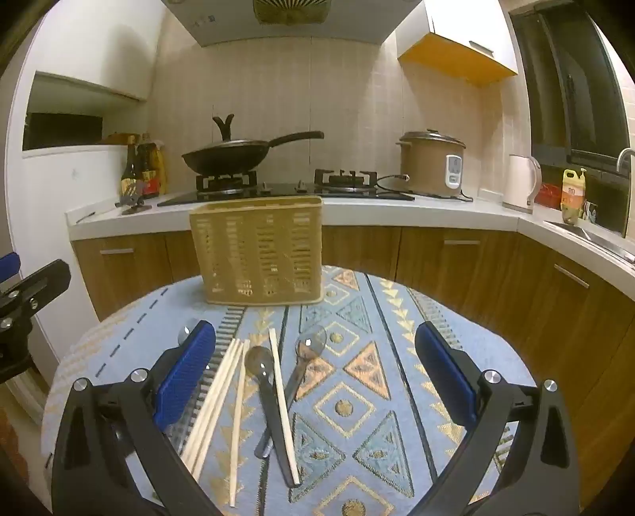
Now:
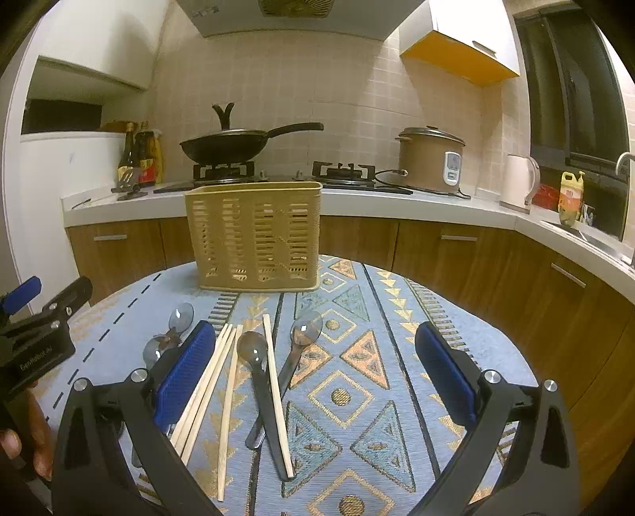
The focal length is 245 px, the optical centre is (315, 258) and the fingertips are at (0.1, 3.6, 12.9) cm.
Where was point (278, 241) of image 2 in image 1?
[282, 257]
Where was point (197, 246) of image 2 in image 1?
[202, 262]
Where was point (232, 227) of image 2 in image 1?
[236, 244]
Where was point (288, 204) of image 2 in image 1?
[290, 219]
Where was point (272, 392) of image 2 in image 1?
[279, 403]
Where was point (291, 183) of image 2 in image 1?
[292, 199]
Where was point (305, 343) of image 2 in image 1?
[310, 357]
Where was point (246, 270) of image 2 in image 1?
[251, 284]
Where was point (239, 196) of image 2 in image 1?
[242, 214]
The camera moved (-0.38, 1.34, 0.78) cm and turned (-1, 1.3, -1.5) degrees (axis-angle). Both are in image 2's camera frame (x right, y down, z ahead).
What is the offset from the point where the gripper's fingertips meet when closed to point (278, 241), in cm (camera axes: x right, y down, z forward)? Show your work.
Same point in image 1: (282, 257)
Lens distortion: small
Without the rotation = (282, 257) rotated by (1, -1.3, 1.5) degrees = (276, 252)
Disparity in y = 252 - 241 = 11 px
Pixels from centre = 252 - 258 = -6 px
Depth = (focal length * move down - pixels from centre * move ahead) / disparity = (245 * 1.34 - (-6) * 0.78) / 11 = (328.3 - (-4.68)) / 11 = 332.98 / 11 = 30.3 cm
Right of the camera = (x - centre x) * depth / focal length = (278 - 315) * 30.3 / 245 = -4.6 cm
Down from the camera = (y - centre y) * depth / focal length = (241 - 258) * 30.3 / 245 = -2.1 cm
Offset = (right, down, depth) - fingertips = (-4.6, -2.1, 30.3) - (0.1, 3.6, 12.9) = (-4.7, -5.7, 17.4) cm
Is that point where the fingertips would close? no
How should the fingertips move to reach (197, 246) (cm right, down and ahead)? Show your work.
Same point in image 1: (202, 262)
Lens distortion: small
Without the rotation = (202, 262) rotated by (1, -1.3, 1.5) degrees = (195, 255)
Disparity in y = 255 - 246 = 9 px, too small to triangulate
Depth: about 31.2 cm
Right of the camera: about -16.5 cm
Down from the camera: about -1.7 cm
Offset = (right, down, depth) - fingertips = (-16.5, -1.7, 31.2) - (0.1, 3.6, 12.9) = (-16.6, -5.3, 18.3) cm
Is that point where the fingertips would close? no
